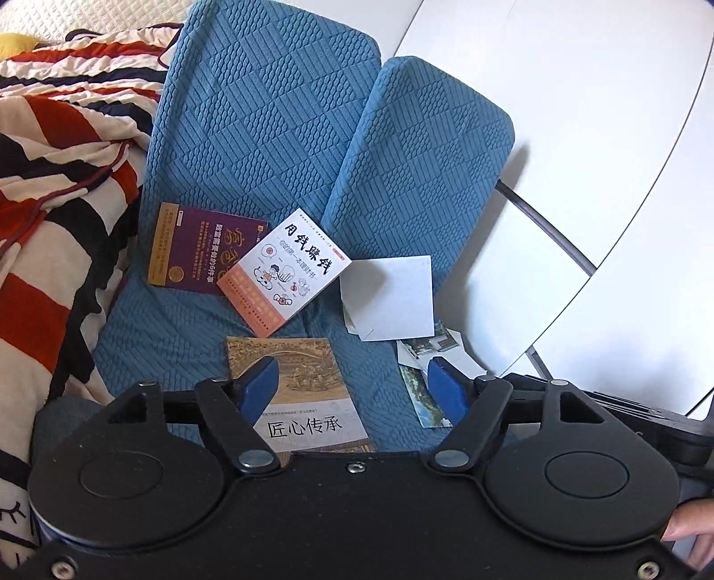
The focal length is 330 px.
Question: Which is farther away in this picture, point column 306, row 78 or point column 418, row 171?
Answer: Point column 418, row 171 is further away.

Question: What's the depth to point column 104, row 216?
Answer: Approximately 0.424 m.

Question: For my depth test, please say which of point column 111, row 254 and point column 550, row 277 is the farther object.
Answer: Point column 550, row 277 lies farther out.

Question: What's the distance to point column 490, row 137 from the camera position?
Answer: It's roughly 0.632 m from the lens.

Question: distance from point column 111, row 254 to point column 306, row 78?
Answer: I get 0.451 m.

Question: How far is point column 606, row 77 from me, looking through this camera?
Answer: It's about 0.503 m away.

